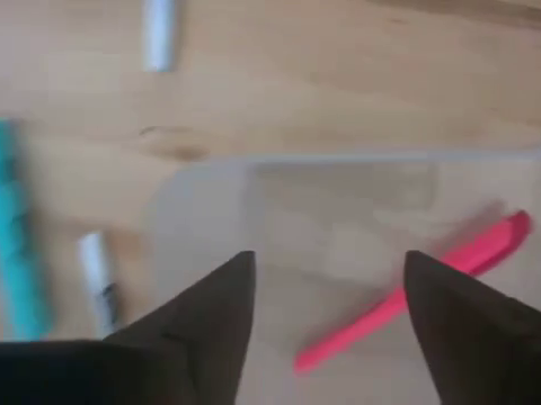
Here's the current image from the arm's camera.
- If you measured from the camera, would the spot at pixel column 490, row 140 or the spot at pixel column 98, row 197 be closer?
- Between the spot at pixel column 98, row 197 and the spot at pixel column 490, row 140, the nearer to the camera turns out to be the spot at pixel column 490, row 140.
- Hey, which is nearer the camera, the spot at pixel column 315, row 208 or the spot at pixel column 315, row 387?
- Checking the spot at pixel column 315, row 208 against the spot at pixel column 315, row 387, the one with less depth is the spot at pixel column 315, row 208.
- distance camera the spot at pixel column 522, row 153
A rough figure will do.
- The range from the camera to the spot at pixel column 522, row 153 is 0.16 meters.
- Is the spot at pixel column 299, row 359 less than 0.3 meters out from the lens? (Y/N)
- Y
- Let me check the distance from the spot at pixel column 522, row 153 to the spot at pixel column 299, row 359. A rough figure will do.
- The distance separating the spot at pixel column 522, row 153 and the spot at pixel column 299, row 359 is roughly 0.16 meters.
- How long would a straight line from the spot at pixel column 315, row 208 to the spot at pixel column 315, row 387 be? A rough figure will do.
- A string stretched from the spot at pixel column 315, row 208 to the spot at pixel column 315, row 387 would measure 0.11 meters.
- How far off is the spot at pixel column 431, row 336 from whoever took this picture? A rough figure will do.
- The photo places the spot at pixel column 431, row 336 at a depth of 0.09 meters.
